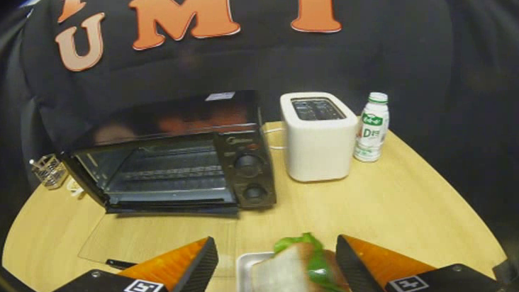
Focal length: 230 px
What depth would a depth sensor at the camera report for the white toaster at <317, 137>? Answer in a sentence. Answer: From the viewpoint of this photo, the white toaster at <317, 137> is 37.6 cm away.
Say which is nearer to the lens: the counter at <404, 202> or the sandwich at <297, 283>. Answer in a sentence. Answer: When the counter at <404, 202> and the sandwich at <297, 283> are compared by distance to the camera, the closer is the sandwich.
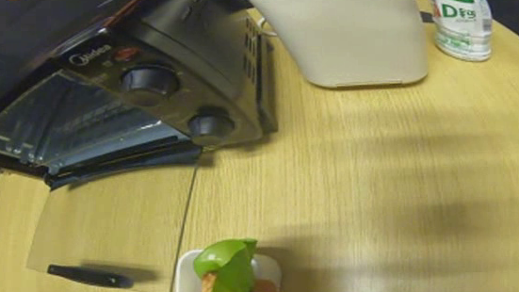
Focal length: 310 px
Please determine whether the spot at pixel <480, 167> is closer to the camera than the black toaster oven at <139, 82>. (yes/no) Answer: No.
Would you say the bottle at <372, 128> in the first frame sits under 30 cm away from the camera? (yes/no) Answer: No.
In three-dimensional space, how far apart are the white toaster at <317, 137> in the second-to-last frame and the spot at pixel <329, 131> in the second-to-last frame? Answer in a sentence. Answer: A straight line from the white toaster at <317, 137> in the second-to-last frame to the spot at pixel <329, 131> in the second-to-last frame would be 2.1 cm long.
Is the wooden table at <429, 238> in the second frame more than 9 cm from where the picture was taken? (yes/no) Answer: Yes.
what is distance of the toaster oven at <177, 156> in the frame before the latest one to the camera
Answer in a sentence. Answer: Along the camera's viewing axis, the toaster oven at <177, 156> in the frame before the latest one is 52.4 cm out.
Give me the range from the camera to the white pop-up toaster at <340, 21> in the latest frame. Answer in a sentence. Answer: Measured from the camera, the white pop-up toaster at <340, 21> in the latest frame is 20.8 cm away.
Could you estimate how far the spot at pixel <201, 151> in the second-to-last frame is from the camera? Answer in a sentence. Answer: The distance from the camera to the spot at pixel <201, 151> in the second-to-last frame is 53.1 cm.
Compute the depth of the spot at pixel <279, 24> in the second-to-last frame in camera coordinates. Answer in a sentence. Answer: The spot at pixel <279, 24> in the second-to-last frame is at a depth of 63.5 cm.
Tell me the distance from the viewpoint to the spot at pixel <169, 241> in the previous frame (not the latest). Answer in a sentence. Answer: In camera coordinates, the spot at pixel <169, 241> in the previous frame (not the latest) has a depth of 34.9 cm.
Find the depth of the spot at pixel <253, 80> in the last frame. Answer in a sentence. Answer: From where the picture was taken, the spot at pixel <253, 80> in the last frame is about 27.4 cm away.
